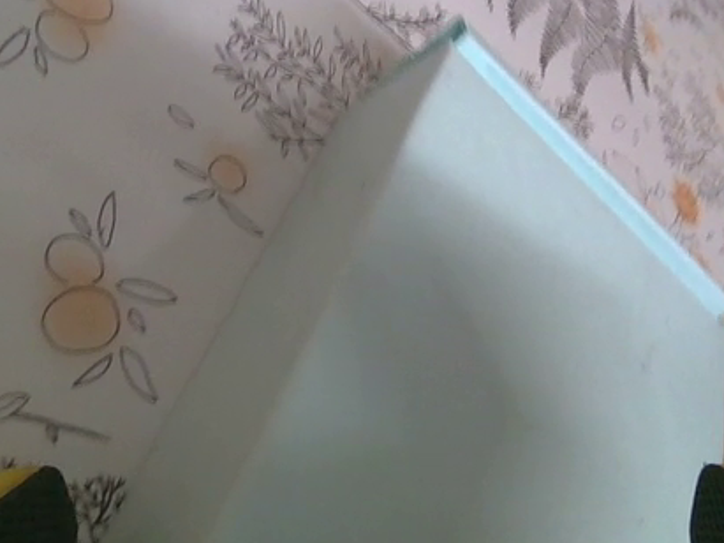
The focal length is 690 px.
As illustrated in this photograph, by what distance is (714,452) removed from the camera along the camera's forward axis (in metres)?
0.143

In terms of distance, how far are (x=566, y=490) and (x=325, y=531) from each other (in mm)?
47

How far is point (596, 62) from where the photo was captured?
0.268 m

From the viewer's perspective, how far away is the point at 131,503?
0.109 m

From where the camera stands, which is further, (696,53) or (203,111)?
(696,53)

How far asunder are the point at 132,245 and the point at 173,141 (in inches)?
0.92

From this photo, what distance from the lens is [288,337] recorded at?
0.097 m

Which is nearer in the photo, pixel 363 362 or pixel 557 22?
pixel 363 362

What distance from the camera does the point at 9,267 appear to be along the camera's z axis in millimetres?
109

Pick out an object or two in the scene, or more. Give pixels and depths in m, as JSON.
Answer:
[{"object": "box", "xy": [504, 388], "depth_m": 0.108}]

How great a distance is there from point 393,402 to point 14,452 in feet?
0.191

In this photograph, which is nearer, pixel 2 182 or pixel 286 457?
pixel 286 457

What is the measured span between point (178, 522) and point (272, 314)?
34mm

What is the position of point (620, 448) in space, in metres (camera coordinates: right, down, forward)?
(0.046, 0.032, 0.123)

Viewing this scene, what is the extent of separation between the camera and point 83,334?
0.376 feet

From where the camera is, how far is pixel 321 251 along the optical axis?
10.9cm

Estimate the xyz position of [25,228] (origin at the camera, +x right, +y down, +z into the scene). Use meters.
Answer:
(-0.055, -0.007, 0.112)

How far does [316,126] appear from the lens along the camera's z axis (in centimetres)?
16.0
